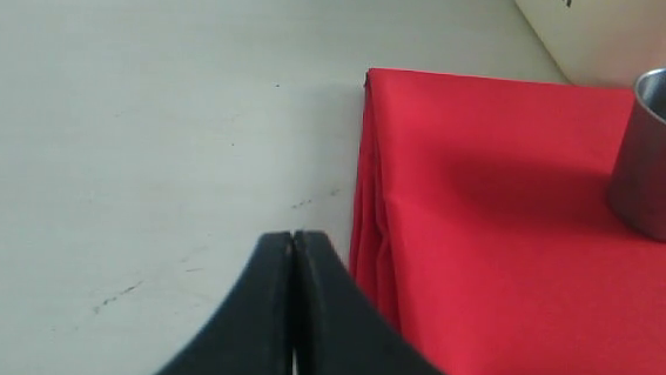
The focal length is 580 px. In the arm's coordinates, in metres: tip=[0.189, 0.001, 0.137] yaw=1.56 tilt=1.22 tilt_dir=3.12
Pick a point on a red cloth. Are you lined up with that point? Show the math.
Red cloth: at (492, 252)
Where the gripper would land if lowered straight down: below the picture
Error right in the picture ≈ 0.118 m
Error up in the picture ≈ 0.124 m
Picture right, in the arm's axes = (cos(yaw), sin(yaw)) = (cos(1.56), sin(1.56)) = (0.011, 1.000)
Picture up, in the arm's axes = (-sin(yaw), cos(yaw)) = (-1.000, 0.011)
Move = error right * picture right + error up * picture up = 0.118 * (0.011, 1.000) + 0.124 * (-1.000, 0.011) = (-0.123, 0.119) m
Goal = tip + move = (0.189, 0.001) + (-0.123, 0.119) = (0.066, 0.120) m
Length of the move = sqrt((-0.123)^2 + 0.119^2) = 0.171 m
Lined up (within 0.02 m)? 0.171 >= 0.02, so no
